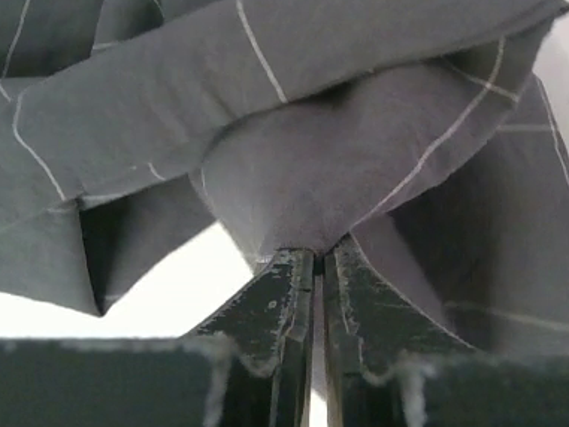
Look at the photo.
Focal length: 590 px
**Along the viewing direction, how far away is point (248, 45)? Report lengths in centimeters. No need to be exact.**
Around 17 centimeters.

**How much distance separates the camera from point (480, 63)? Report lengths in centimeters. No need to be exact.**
Its depth is about 16 centimeters.

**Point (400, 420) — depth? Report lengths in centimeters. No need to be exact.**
Roughly 3 centimeters.

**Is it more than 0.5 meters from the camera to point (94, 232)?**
No.

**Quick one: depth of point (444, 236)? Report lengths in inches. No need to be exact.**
The depth is 10 inches.

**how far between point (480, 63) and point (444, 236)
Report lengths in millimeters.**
Just about 118 millimeters.

